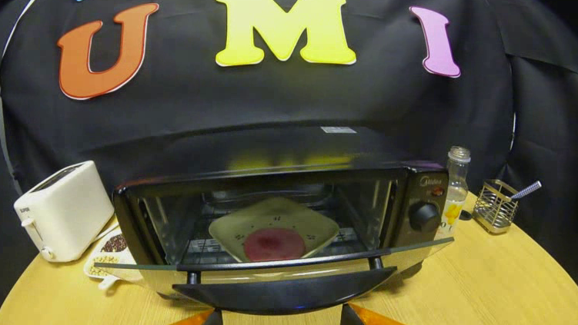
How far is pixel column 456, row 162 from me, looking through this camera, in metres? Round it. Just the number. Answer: 0.31
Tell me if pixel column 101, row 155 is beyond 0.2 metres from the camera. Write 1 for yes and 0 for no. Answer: 1
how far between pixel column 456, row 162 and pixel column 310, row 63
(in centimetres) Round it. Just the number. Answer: 40
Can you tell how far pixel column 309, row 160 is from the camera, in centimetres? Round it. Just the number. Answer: 21
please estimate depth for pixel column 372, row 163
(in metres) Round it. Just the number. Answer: 0.21
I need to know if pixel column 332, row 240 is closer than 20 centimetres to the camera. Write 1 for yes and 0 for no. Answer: 0
